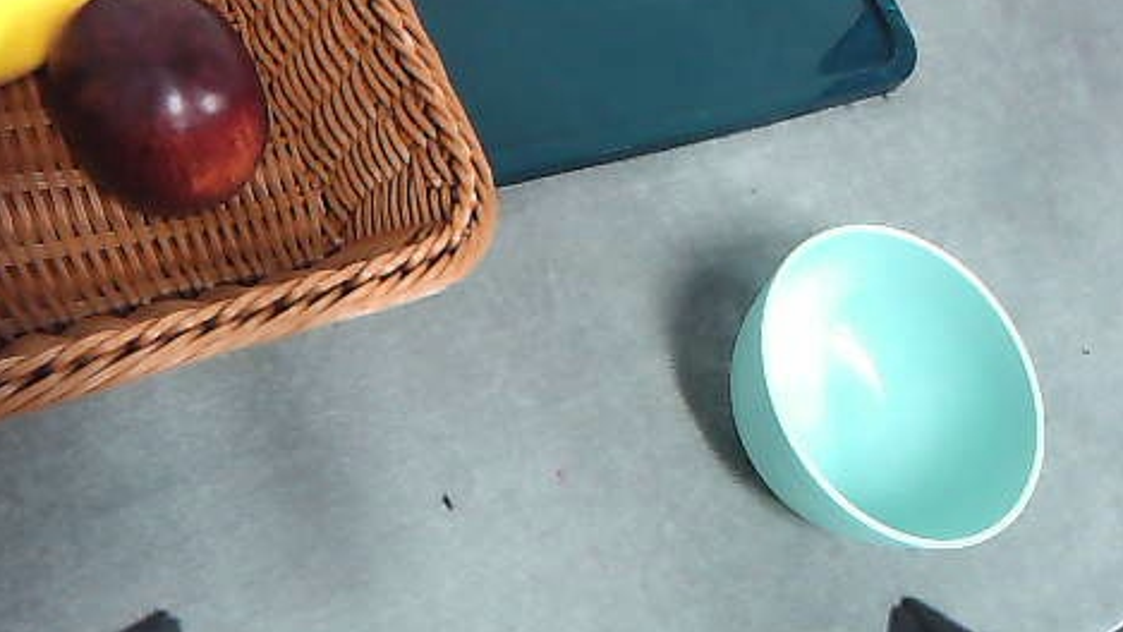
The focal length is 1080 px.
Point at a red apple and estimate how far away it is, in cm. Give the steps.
Location: (156, 99)
Opposite edges: (87, 171), (229, 28)
Size in the image = √((229 − 87)² + (171 − 28)²) = 202 px
Physical size ≈ 5.9 cm
Depth = focal length × physical size / size in the image = 1080 × 5.9 / 202 = 31.5 cm
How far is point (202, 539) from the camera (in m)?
0.329
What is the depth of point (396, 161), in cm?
35.1
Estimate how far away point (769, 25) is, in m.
0.497
